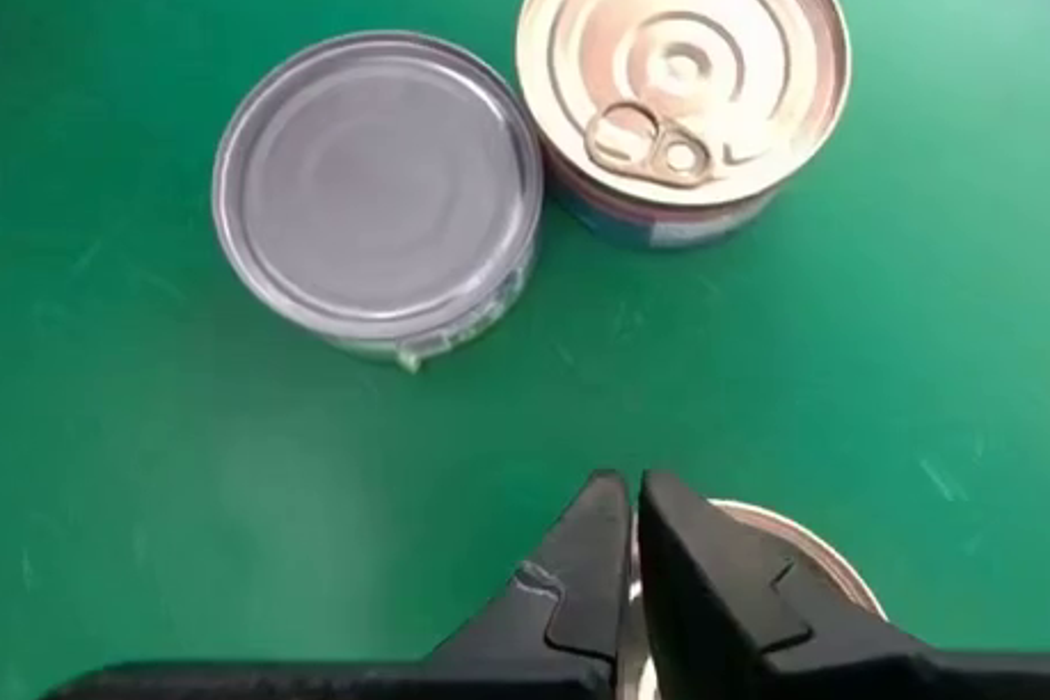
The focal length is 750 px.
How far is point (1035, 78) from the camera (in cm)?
24.0
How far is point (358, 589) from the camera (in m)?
0.21
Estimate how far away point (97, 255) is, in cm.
22.5
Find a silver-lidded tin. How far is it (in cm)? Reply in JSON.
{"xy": [378, 172], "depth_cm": 19.9}
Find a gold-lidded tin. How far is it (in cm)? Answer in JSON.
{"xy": [682, 67], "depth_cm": 19.6}
